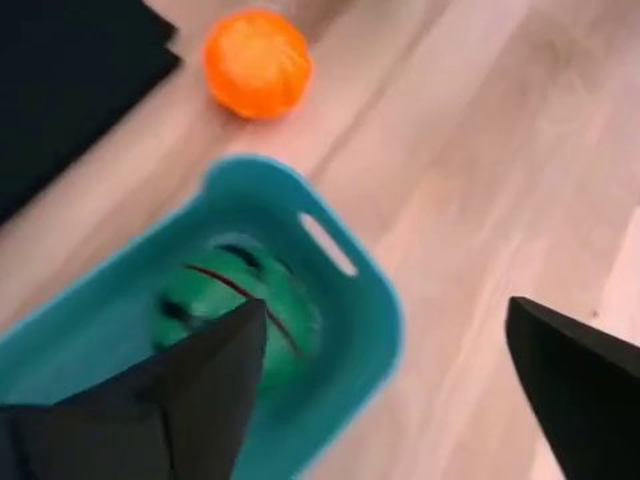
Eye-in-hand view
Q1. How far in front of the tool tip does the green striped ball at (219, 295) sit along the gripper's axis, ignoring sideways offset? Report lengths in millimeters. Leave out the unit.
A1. 42

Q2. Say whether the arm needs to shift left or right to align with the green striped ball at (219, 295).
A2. left

